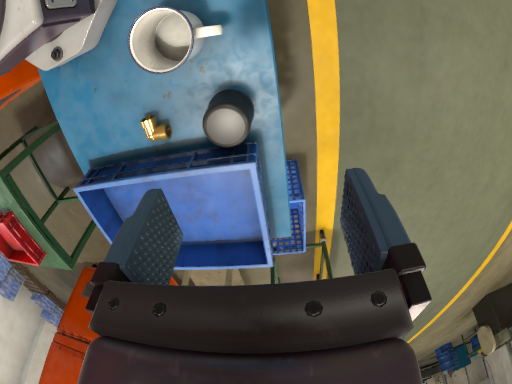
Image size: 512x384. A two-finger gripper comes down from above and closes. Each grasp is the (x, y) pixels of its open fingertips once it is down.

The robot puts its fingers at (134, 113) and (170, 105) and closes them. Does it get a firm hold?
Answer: No

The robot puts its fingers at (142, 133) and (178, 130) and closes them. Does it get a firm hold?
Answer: Yes

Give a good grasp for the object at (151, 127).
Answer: [[136, 128], [182, 125]]

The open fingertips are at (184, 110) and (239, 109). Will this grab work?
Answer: No

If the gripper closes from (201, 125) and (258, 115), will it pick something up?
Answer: Yes

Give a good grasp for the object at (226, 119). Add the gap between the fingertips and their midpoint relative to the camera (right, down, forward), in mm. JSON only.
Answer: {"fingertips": [[200, 108], [257, 126]], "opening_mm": 90, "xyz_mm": [-39, -111, 349]}

